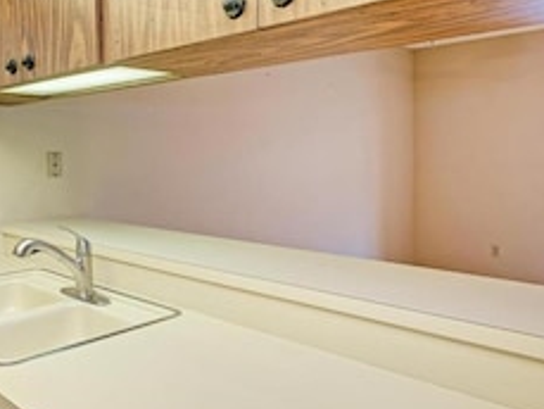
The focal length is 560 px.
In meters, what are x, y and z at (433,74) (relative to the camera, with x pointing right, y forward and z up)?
(1.43, 5.58, 1.26)

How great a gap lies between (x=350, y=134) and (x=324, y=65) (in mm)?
662

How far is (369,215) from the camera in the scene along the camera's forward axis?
15.7 feet

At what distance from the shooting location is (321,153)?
4.02 metres

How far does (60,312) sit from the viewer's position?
61.6 inches

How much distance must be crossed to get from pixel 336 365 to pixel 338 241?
3.09 meters

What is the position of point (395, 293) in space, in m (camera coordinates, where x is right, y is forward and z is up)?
(0.23, 1.27, -0.18)

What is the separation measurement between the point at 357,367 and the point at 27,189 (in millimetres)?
1594

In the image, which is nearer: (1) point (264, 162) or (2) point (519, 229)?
(1) point (264, 162)

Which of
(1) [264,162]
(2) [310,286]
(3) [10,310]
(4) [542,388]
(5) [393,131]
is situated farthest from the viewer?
(5) [393,131]

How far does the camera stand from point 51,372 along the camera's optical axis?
1.06 metres

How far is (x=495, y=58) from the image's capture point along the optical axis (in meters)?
5.27

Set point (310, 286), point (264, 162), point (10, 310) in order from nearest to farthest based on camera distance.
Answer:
point (310, 286)
point (10, 310)
point (264, 162)

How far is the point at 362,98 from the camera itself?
15.3 feet

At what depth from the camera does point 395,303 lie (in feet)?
3.92

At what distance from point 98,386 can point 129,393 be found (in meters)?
0.06

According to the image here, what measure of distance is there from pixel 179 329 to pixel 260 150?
6.70ft

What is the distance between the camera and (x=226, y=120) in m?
3.06

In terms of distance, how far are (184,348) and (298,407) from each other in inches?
13.2

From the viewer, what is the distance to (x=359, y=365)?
1221 millimetres

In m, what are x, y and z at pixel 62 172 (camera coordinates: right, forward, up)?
(-0.93, 2.32, 0.14)

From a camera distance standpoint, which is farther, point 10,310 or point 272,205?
point 272,205

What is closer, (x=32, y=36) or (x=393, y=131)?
(x=32, y=36)
